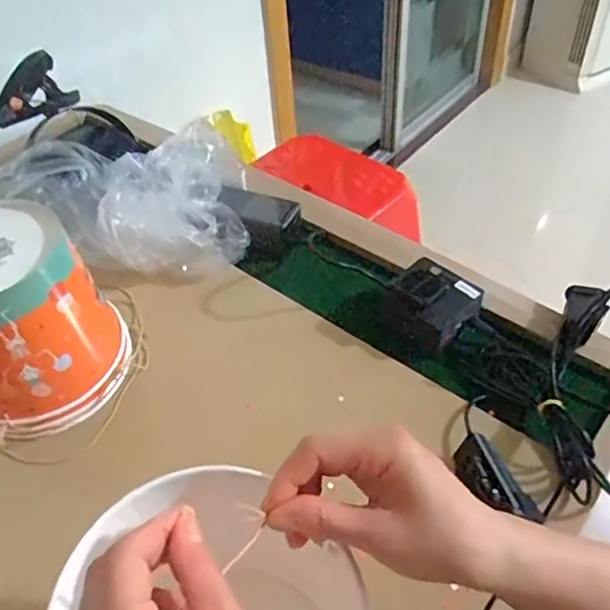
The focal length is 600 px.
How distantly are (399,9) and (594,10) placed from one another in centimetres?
87.1

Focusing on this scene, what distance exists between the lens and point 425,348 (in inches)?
22.85

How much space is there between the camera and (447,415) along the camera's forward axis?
530mm

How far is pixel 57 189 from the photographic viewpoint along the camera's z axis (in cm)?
67.5

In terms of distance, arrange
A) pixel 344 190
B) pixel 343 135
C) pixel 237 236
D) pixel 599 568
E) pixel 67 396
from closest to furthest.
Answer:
pixel 599 568 → pixel 67 396 → pixel 237 236 → pixel 344 190 → pixel 343 135

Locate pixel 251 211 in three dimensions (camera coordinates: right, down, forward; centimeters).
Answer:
(-6.0, -10.6, 66.7)

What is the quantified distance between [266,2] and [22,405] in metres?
1.161

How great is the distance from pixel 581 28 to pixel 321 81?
3.545 feet

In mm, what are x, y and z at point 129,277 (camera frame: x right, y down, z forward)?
(-199, -31, 671)

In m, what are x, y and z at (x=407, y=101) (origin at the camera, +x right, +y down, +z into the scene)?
(0.397, -0.788, 2.313)

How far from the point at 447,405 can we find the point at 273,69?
111.6 centimetres

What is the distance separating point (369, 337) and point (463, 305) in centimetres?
9.8

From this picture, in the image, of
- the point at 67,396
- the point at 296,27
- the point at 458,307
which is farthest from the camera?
the point at 296,27

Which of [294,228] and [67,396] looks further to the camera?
[294,228]

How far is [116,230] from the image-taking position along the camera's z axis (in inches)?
25.12

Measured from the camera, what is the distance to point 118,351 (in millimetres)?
560

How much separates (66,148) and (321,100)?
72.42 inches

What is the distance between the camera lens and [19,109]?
28.43 inches

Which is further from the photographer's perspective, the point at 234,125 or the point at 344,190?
the point at 234,125

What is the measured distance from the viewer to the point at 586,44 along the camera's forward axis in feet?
8.259

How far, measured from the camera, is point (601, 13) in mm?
2372

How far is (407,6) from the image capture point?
207.7 centimetres

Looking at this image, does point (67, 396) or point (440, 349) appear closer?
point (67, 396)
